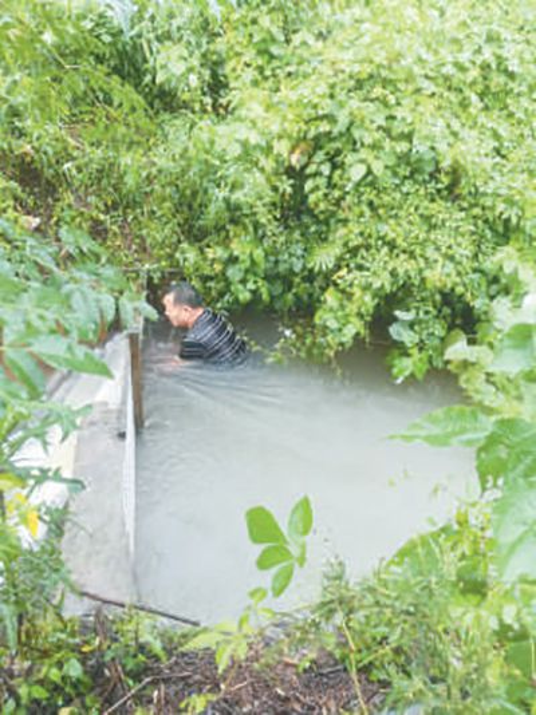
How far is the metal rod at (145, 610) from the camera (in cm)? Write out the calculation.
Edge pixels: (75, 592), (200, 623)
Actual size ≈ 29.1 cm
Size in the image = √((200 − 75)² + (623 − 592)²) = 129 px
Focal length ≈ 620 px
Depth = focal length × actual size ÷ size in the image = 620 × 29.1 ÷ 129 = 139.9 cm
